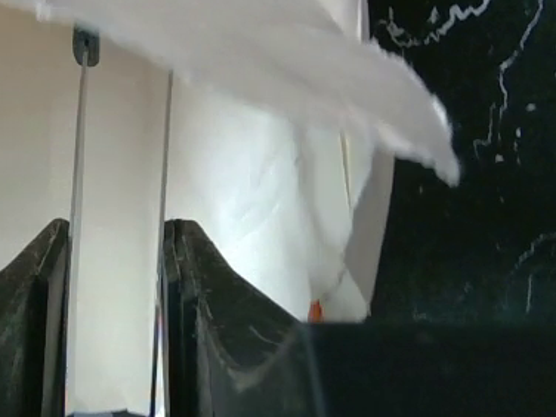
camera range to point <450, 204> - 21 centimeters.
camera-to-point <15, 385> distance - 8 centimeters.
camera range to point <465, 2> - 20 centimeters.
